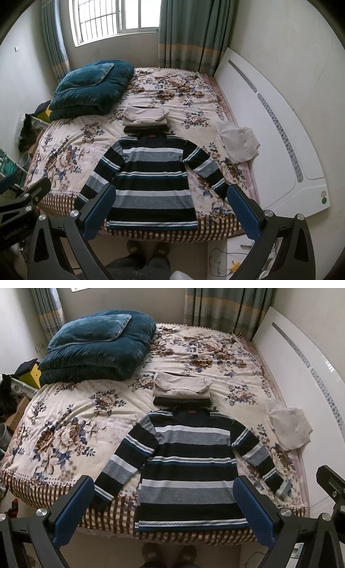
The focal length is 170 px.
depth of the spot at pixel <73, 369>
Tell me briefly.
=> Estimated at 973 millimeters.
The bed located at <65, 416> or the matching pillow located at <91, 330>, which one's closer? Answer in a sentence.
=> The bed sits closer.
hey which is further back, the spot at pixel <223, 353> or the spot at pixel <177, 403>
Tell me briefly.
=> The spot at pixel <223, 353>, I'd say.
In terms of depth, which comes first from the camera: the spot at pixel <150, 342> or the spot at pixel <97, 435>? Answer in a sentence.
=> The spot at pixel <97, 435> is nearer the lens.
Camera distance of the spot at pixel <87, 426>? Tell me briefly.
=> Depth: 838 millimeters.
